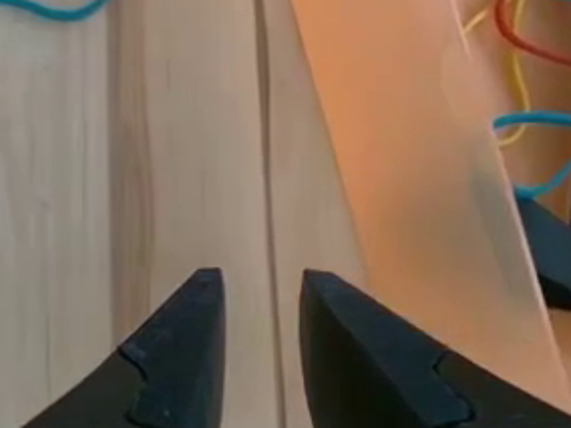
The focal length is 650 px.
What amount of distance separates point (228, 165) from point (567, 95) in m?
0.126

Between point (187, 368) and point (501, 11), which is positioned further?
point (501, 11)

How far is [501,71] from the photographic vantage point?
224 mm

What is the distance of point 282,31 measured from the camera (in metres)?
0.194

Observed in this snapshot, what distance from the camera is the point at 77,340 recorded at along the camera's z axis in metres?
0.158

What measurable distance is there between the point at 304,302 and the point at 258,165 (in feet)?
0.273

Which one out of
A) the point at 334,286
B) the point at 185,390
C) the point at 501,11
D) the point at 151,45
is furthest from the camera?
the point at 501,11

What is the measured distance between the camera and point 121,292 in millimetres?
164

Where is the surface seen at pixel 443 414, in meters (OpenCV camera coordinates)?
(0.015, 0.019, 0.066)

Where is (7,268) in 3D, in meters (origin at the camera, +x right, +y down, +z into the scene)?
(-0.067, 0.013, 0.153)

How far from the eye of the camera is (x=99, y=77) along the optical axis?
16.8cm

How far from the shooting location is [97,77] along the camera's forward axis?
0.168m

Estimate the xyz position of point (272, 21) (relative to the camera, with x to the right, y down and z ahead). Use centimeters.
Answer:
(-0.4, -5.7, 19.3)

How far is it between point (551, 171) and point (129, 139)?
13.8 cm

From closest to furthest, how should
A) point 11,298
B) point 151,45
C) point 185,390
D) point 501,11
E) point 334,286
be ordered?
point 185,390 → point 334,286 → point 11,298 → point 151,45 → point 501,11

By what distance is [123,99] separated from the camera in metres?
0.170

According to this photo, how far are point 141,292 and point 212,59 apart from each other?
0.068m

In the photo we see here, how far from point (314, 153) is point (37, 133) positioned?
0.256 ft

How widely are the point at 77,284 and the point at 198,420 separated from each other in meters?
0.106

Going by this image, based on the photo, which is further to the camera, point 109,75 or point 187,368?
point 109,75

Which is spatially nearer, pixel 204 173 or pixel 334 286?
pixel 334 286

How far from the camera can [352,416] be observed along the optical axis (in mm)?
84

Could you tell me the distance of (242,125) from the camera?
18.4 centimetres
